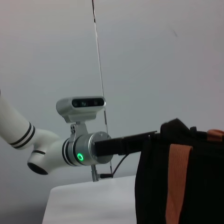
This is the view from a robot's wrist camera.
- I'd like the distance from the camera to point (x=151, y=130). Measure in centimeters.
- 87.9cm
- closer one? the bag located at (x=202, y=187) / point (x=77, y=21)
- the bag located at (x=202, y=187)
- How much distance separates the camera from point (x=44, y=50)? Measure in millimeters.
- 822mm
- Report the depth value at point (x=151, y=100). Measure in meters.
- 0.872m
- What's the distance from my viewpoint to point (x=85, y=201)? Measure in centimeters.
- 69.4cm
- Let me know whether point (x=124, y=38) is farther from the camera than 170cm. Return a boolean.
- false
